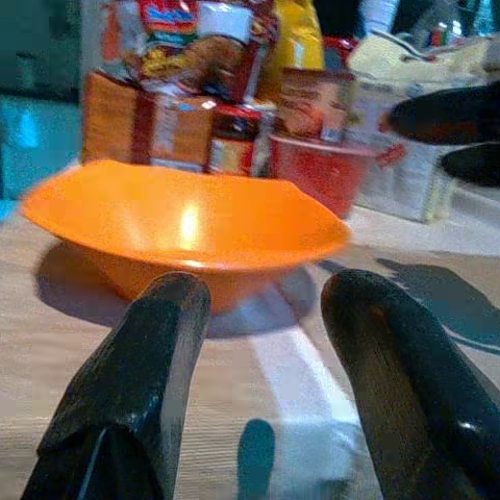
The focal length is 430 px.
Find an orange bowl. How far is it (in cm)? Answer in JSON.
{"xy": [145, 223], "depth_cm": 28.7}
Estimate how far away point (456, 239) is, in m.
0.395
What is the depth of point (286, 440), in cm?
15.8
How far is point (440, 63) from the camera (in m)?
0.429
